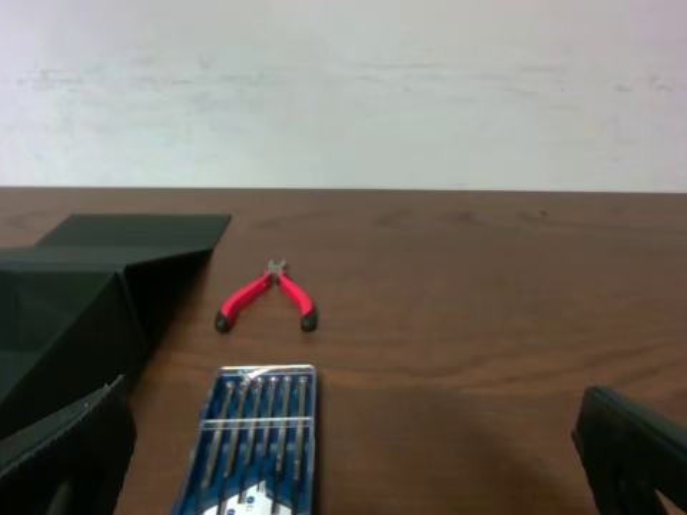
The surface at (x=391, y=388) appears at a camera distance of 0.318 m.
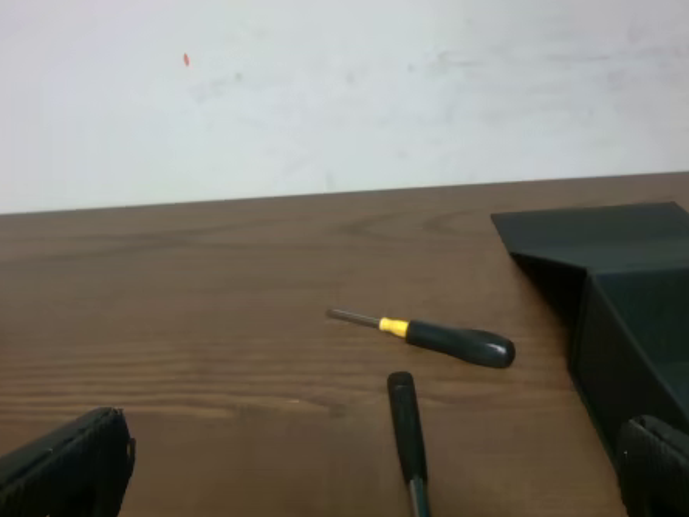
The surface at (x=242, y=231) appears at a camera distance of 0.558 m.
